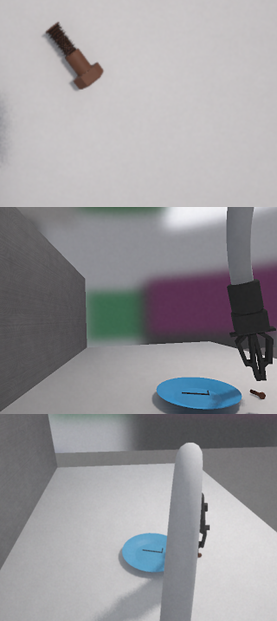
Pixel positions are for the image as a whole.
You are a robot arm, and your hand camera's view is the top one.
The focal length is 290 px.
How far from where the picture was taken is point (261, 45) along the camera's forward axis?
0.208 metres

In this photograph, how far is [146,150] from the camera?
193mm

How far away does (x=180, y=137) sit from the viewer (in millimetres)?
200

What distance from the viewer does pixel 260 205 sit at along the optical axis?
22.9 cm
